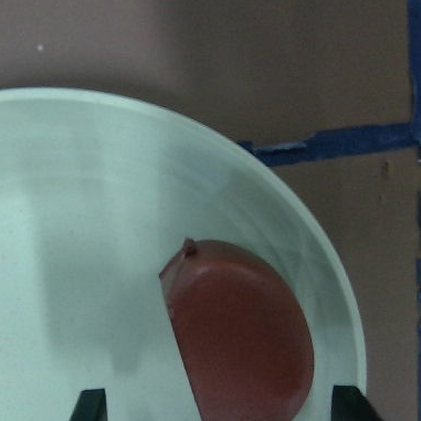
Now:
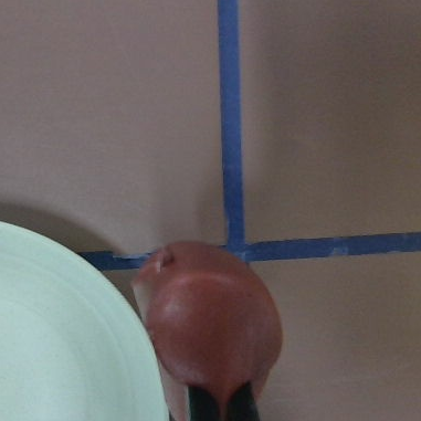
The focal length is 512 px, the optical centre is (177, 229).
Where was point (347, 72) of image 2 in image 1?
out of view
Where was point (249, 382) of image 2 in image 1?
on the gripper
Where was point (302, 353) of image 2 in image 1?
out of view
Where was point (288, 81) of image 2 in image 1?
out of view
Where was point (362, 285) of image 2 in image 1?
out of view
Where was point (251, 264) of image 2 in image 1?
out of view
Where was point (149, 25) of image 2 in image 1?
out of view
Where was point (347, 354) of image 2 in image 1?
out of view
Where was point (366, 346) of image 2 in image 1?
out of view
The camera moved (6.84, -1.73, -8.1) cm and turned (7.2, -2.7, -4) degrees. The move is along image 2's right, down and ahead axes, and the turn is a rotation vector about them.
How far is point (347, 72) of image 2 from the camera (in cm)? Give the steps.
In image 1: out of view, so can't triangulate
Depth ≈ 25.2 cm
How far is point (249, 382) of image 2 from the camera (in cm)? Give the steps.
In image 1: it moves with the camera, so can't triangulate
Depth ≈ 15.4 cm
